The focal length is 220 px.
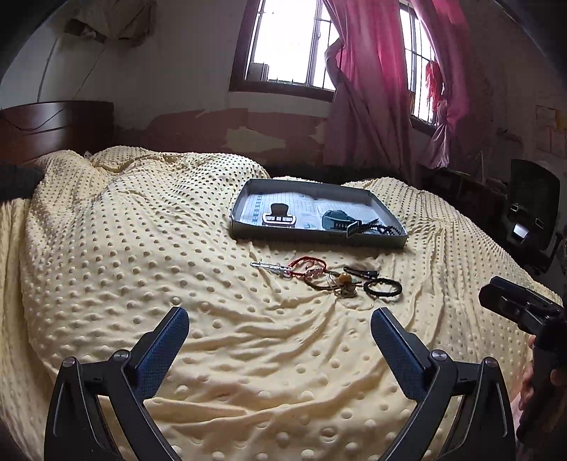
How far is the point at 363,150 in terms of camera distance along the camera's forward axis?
1.213m

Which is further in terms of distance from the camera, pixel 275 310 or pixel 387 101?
pixel 387 101

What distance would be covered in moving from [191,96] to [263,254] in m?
1.314

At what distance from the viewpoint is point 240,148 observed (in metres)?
1.243

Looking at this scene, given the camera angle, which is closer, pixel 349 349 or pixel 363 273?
pixel 349 349

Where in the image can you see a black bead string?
[381, 227]

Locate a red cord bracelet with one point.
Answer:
[305, 265]

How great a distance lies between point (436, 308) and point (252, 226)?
0.311 metres

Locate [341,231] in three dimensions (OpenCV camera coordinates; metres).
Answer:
(0.107, -0.028, 0.371)

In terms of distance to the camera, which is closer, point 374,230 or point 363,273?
point 363,273

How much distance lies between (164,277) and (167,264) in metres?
0.022

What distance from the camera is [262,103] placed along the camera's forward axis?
111.4 cm

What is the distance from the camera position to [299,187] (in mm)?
573

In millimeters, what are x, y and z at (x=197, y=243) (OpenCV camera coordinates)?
(-114, -6, 288)

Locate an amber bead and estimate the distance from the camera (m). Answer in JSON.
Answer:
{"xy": [342, 279], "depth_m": 0.269}

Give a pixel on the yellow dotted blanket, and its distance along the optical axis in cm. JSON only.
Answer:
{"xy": [149, 248], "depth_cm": 24.3}

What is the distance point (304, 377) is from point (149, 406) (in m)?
0.124

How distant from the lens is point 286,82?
3.652ft

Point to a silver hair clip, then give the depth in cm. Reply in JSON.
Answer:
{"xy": [270, 266], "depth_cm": 29.3}

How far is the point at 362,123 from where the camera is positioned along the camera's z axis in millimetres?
1130

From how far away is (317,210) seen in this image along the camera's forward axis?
1.669 ft

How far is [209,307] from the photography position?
0.661ft

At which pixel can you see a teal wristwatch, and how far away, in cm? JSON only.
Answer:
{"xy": [335, 220], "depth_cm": 38.7}
